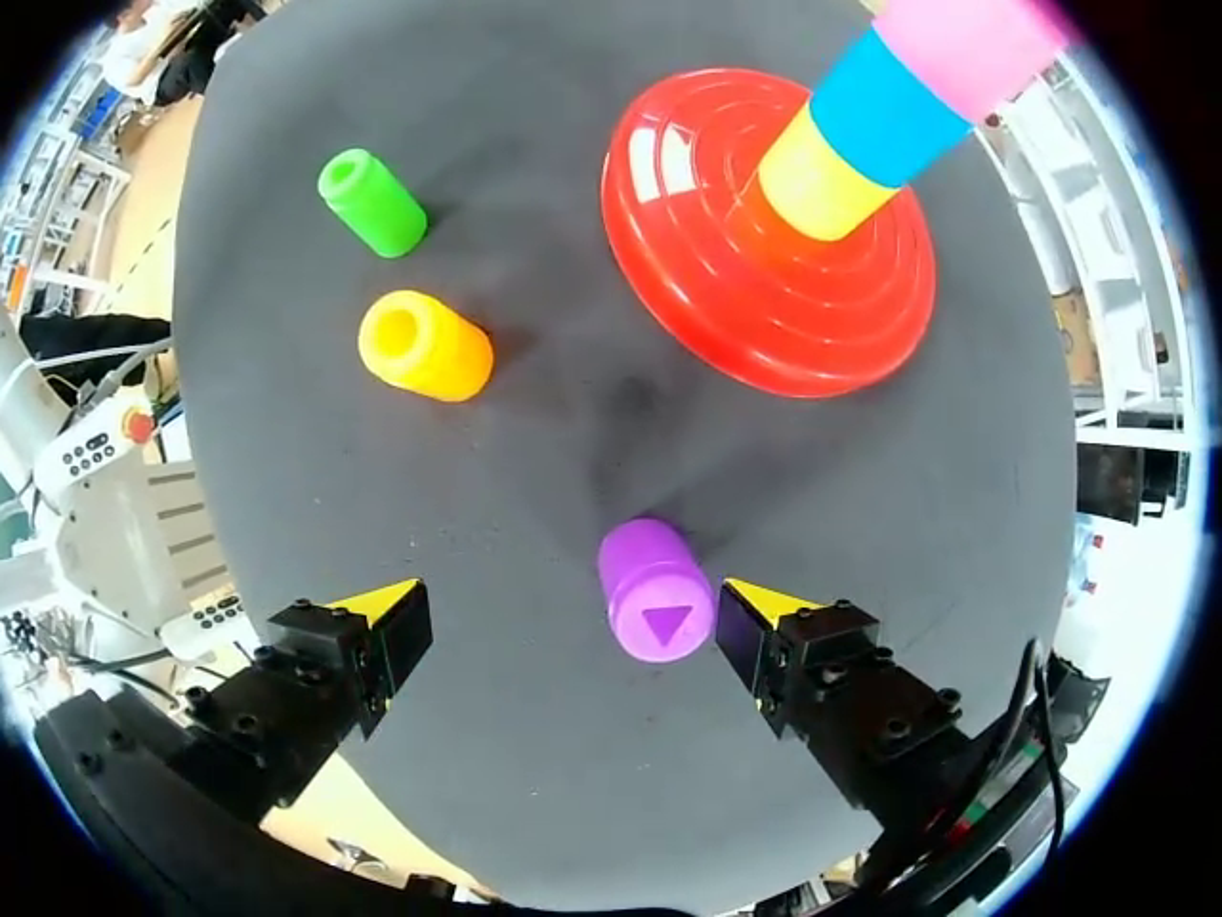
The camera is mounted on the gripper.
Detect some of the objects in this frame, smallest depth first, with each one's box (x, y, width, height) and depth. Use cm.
- green cylinder: [317, 149, 111, 109]; 9.9 cm
- purple cylinder: [598, 518, 118, 145]; 10.0 cm
- yellow cup: [758, 105, 141, 136]; 10.2 cm
- yellow cup: [357, 290, 138, 113]; 10.3 cm
- red round plate: [601, 69, 335, 328]; 12.7 cm

